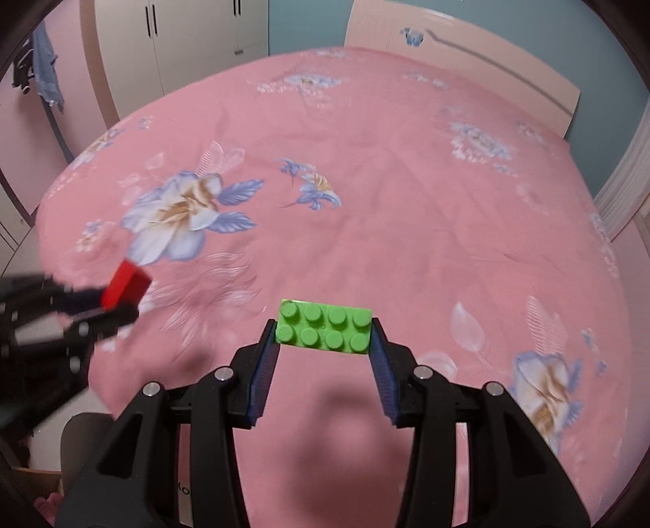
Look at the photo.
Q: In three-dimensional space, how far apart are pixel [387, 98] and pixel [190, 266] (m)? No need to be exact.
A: 0.75
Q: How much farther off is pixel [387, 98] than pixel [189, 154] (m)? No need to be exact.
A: 0.23
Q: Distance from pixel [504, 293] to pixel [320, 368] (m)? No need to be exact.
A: 0.27
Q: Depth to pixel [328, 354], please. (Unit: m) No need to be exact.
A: 0.24
